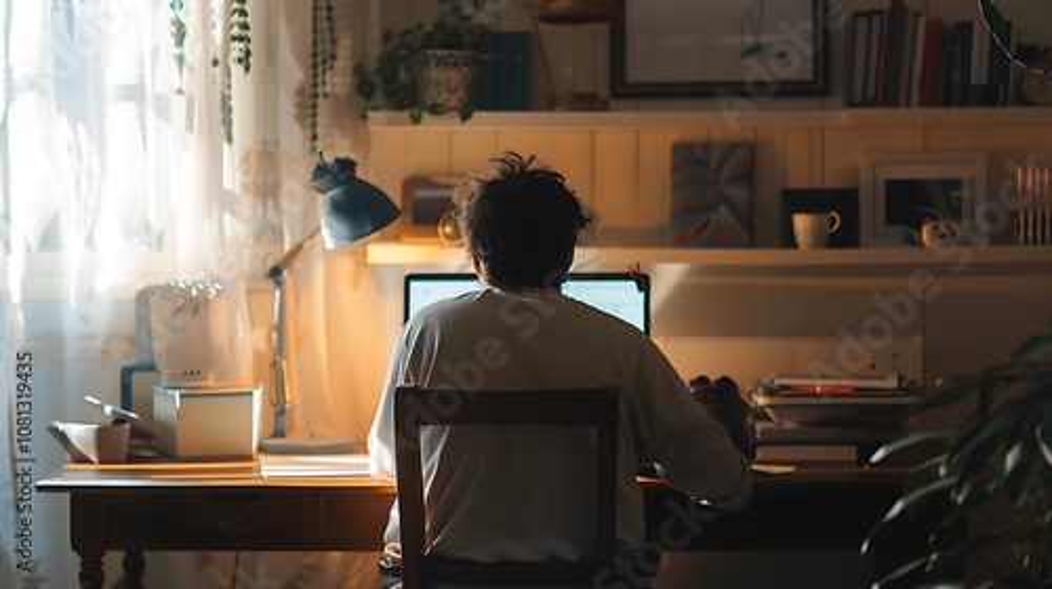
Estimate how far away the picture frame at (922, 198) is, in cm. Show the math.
Opposite edges: (859, 198), (985, 198)
Physical size ≈ 25.9 cm
Size in pixels = 985 - 859 = 126 px
Focal length ≈ 1700 px
Distance from the camera = focal length · physical size / size in pixels = 1700 · 25.9 / 126 = 349.4 cm
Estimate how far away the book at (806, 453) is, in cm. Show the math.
Opposite edges: (755, 454), (858, 454)
Physical size ≈ 19.3 cm
Size in pixels = 858 - 755 = 103 px
Distance from the camera = focal length · physical size / size in pixels = 1700 · 19.3 / 103 = 318.5 cm
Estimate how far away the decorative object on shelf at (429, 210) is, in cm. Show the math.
Opposite edges: (426, 175), (426, 241)
Physical size ≈ 13.6 cm
Size in pixels = 241 - 175 = 66 px
Distance from the camera = focal length · physical size / size in pixels = 1700 · 13.6 / 66 = 350.3 cm
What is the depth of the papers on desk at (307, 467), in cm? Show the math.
Opposite edges: (260, 465), (369, 465)
Physical size ≈ 20.3 cm
Size in pixels = 369 - 260 = 109 px
Distance from the camera = focal length · physical size / size in pixels = 1700 · 20.3 / 109 = 316.6 cm
